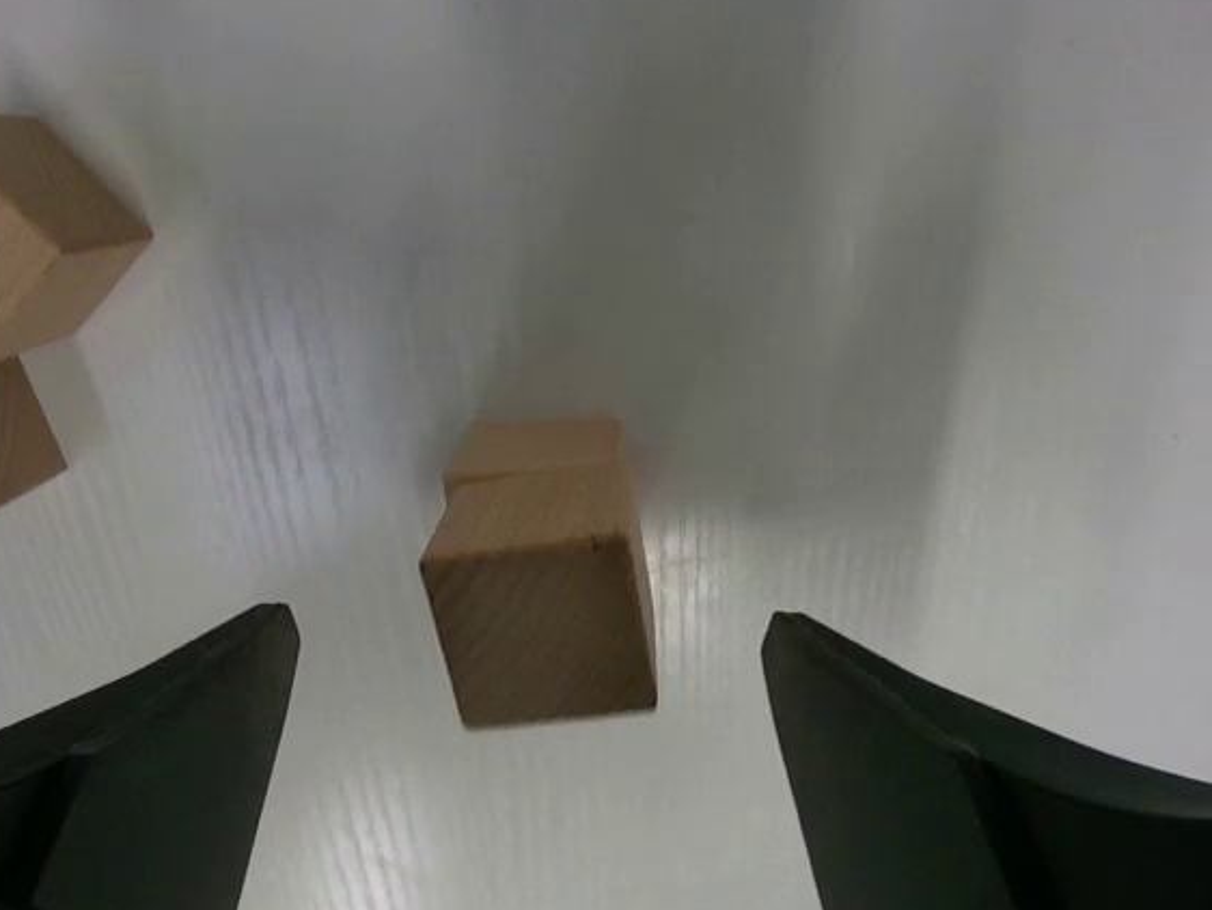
Locate the wood block tower with one point.

(x=540, y=594)

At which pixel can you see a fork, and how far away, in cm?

I can't answer that: there isn't a fork in the photo.

